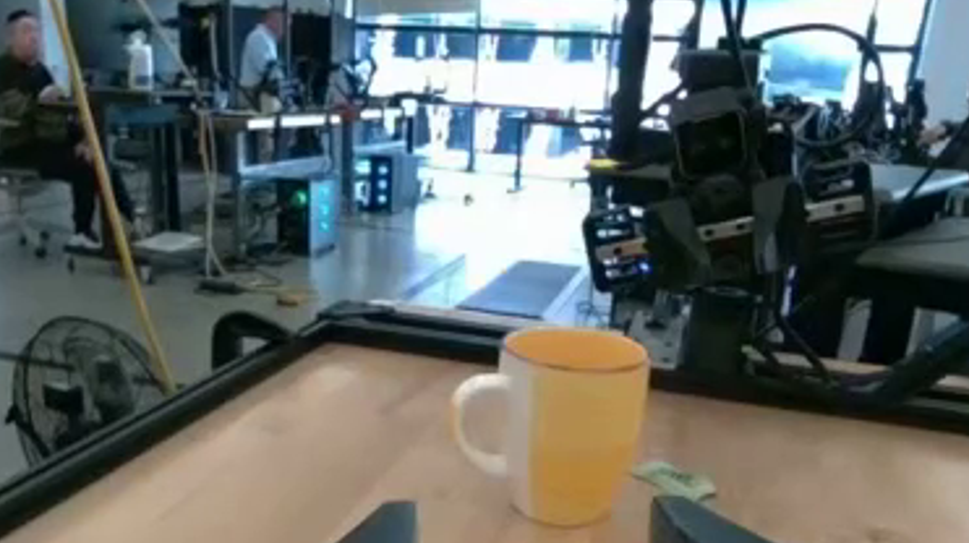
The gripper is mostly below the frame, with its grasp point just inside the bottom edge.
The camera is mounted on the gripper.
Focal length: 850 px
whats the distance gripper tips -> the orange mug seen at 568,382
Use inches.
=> 14 in
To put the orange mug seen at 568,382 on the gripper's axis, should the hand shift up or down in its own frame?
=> down
